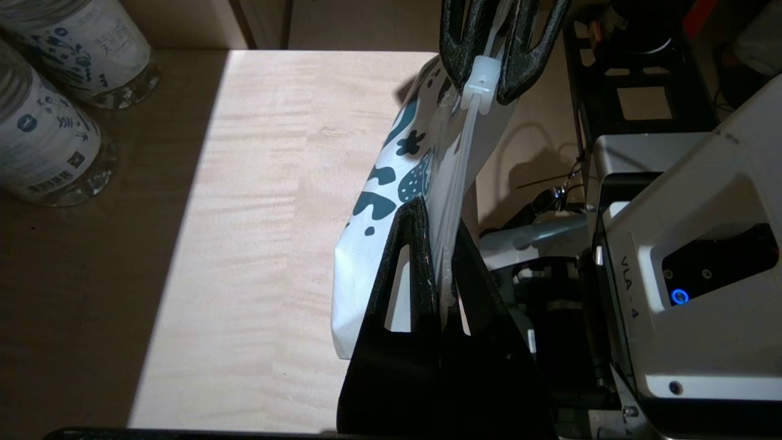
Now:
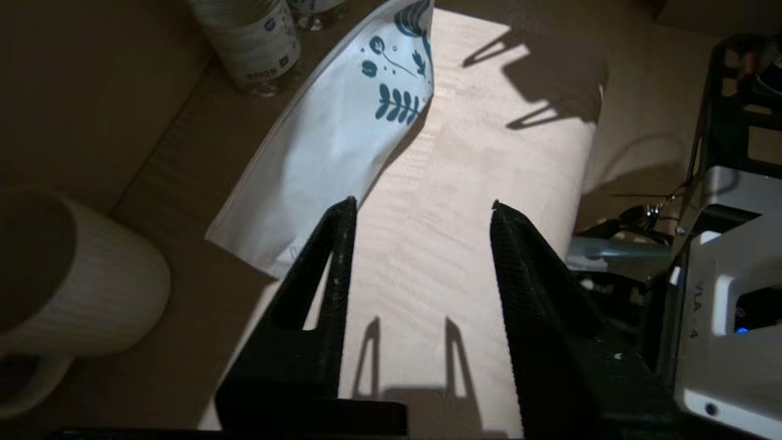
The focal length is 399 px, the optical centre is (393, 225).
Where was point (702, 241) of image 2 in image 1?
[612, 214]
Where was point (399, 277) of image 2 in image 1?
[290, 386]
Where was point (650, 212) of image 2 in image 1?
[558, 194]
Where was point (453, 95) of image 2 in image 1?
[304, 143]
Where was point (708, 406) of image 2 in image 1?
[672, 385]
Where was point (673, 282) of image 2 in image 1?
[600, 263]
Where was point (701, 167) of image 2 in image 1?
[588, 139]
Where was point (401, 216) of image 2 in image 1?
[275, 306]
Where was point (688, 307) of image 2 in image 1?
[621, 286]
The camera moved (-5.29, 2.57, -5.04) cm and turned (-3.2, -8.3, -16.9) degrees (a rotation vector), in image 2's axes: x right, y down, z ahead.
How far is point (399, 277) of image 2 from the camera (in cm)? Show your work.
Same point in image 1: (290, 386)
Lens distortion: small
Without the rotation = (290, 386) rotated by (3.2, 8.3, 16.9) degrees = (314, 330)
Shift in x = 314 - 399 = -85 px
Pixels from centre = 314 - 393 = -79 px
Depth = (focal length × move right - pixels from centre × move ahead) / shift = (399 × (-5.29) - (-79) × (-5.04)) / (-85) = (-2110.71 - 398.16) / (-85) = -2508.87 / (-85) = 29.5 cm
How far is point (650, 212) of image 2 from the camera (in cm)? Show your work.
Same point in image 1: (558, 194)
Lens distortion: small
Without the rotation = (558, 194) rotated by (3.2, 8.3, 16.9) degrees = (636, 231)
Shift in y = 231 - 212 = 19 px
Pixels from centre = 231 - 225 = 6 px
Depth = (focal length × move down - pixels from centre × move ahead) / shift = (399 × 2.57 - 6 × (-5.04)) / 19 = (1025.43 - (-30.24)) / 19 = 1055.67 / 19 = 55.6 cm
